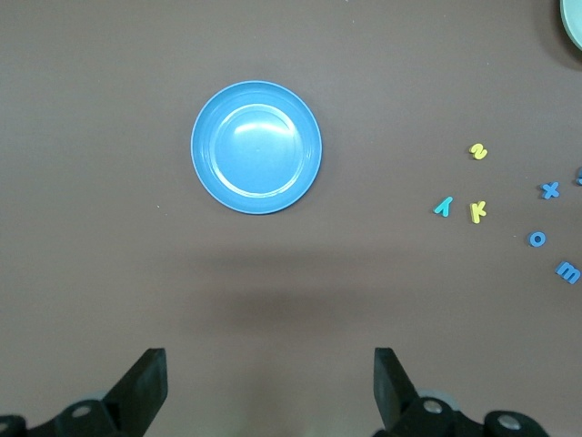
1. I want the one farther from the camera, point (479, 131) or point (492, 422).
Point (479, 131).
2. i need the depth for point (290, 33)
53 cm.
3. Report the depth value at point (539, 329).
60 cm.
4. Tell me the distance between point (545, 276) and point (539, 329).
9 cm.
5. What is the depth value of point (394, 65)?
53 cm.
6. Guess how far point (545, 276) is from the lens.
58 cm.
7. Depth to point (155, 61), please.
53 cm.
